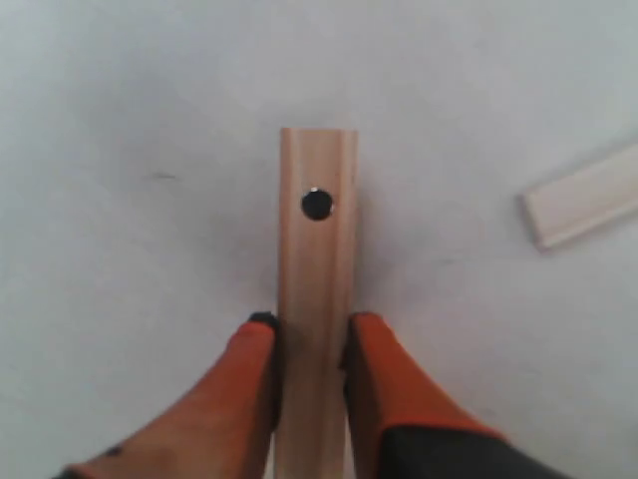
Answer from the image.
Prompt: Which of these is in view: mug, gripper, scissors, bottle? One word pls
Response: Gripper

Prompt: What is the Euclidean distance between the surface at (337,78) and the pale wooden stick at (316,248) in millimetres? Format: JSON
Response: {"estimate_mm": 56}

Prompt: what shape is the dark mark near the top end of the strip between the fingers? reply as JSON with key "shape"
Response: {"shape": "round"}

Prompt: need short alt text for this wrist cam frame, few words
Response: Orange gripper fingers around a pinkish-tan strip

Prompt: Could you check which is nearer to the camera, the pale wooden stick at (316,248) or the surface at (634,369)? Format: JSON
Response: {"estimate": "pale wooden stick at (316,248)"}

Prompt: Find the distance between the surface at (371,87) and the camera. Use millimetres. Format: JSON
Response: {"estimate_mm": 137}

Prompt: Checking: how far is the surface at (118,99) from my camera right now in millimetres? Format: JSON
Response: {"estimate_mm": 135}

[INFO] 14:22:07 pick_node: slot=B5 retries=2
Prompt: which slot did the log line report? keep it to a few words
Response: Slot B5

